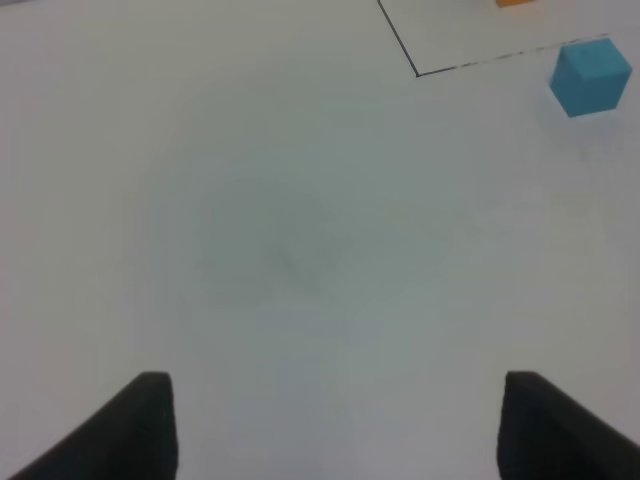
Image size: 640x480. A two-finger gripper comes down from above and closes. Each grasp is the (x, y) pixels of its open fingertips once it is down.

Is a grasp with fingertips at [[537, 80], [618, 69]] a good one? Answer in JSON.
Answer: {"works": true}

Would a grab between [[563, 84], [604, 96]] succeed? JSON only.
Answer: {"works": false, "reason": "too_narrow"}

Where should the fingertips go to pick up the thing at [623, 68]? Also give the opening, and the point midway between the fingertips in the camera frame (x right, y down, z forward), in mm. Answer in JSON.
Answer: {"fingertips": [[540, 78], [628, 102]], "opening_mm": 67, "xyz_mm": [204, -113, 474]}

